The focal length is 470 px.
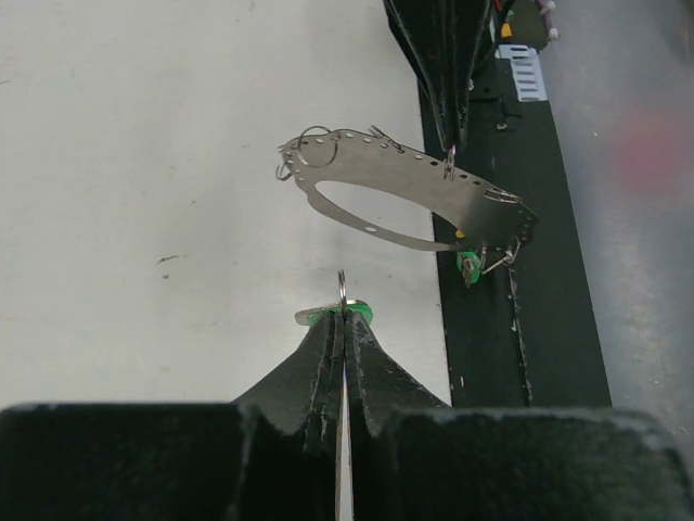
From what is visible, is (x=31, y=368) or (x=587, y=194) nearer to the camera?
(x=31, y=368)

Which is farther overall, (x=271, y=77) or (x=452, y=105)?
(x=271, y=77)

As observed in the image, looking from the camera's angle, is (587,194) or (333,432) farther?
(587,194)

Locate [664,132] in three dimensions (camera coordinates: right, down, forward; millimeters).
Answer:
(310, -124, 453)

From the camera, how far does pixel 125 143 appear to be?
44.7 cm

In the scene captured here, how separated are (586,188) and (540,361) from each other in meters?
0.17

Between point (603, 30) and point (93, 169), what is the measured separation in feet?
1.76

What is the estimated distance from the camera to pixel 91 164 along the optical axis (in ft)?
1.45

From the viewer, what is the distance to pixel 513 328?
391mm

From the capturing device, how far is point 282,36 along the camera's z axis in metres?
0.49

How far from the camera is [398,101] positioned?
0.46m

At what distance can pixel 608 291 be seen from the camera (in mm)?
401

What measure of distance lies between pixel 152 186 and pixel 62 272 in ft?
0.35

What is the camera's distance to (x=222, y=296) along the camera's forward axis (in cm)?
40.0

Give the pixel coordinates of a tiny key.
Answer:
(367, 315)

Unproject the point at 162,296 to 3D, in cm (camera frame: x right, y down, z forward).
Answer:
(-15.7, 3.1, 40.0)

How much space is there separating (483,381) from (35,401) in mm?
358

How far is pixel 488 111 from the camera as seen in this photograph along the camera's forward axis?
1.498 ft

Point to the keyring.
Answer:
(385, 138)
